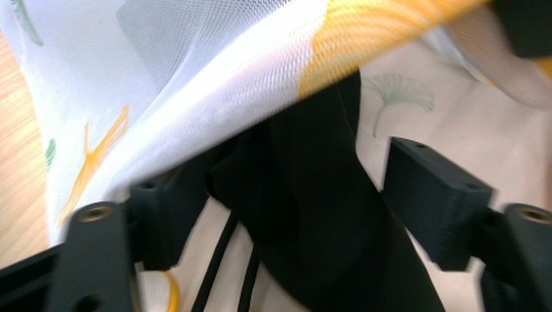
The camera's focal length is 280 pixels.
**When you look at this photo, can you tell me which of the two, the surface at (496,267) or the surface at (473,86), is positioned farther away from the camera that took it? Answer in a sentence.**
The surface at (473,86) is further.

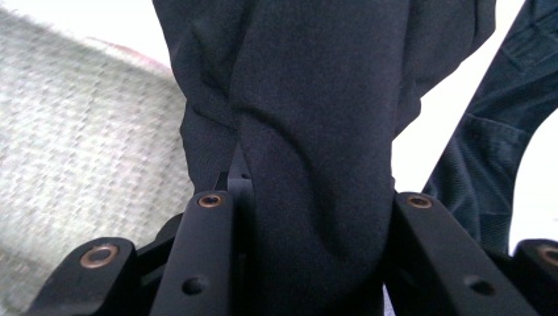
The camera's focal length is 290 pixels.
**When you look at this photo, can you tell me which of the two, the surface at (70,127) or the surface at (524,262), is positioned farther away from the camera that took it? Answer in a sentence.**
The surface at (70,127) is further.

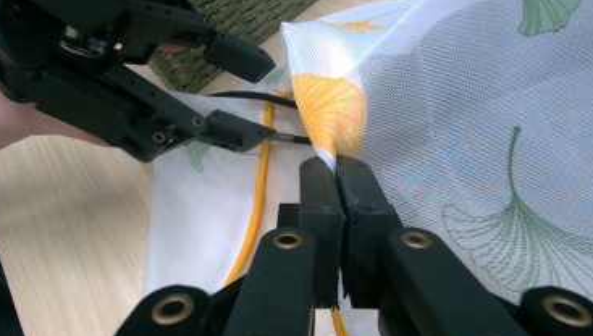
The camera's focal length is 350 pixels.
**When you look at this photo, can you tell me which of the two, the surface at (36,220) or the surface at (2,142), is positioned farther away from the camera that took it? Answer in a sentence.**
The surface at (36,220) is further.

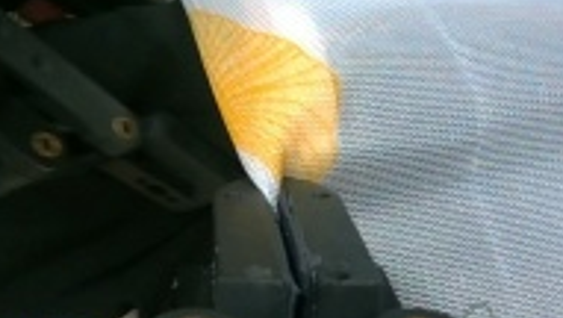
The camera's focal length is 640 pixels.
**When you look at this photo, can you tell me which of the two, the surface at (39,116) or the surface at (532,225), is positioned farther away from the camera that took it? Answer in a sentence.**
The surface at (532,225) is further.

